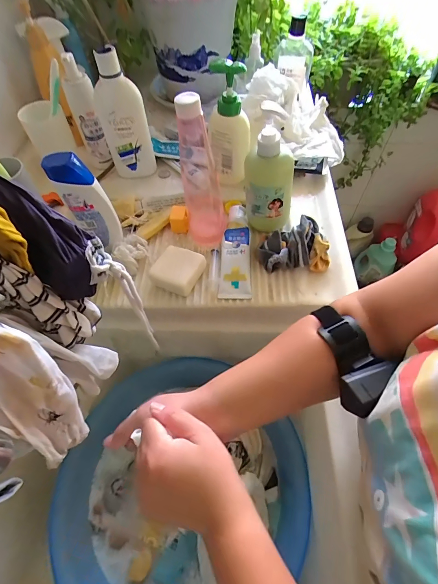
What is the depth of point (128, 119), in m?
0.492
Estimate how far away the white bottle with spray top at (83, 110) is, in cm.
52.7
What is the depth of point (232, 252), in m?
0.461
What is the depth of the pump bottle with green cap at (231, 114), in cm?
48.8
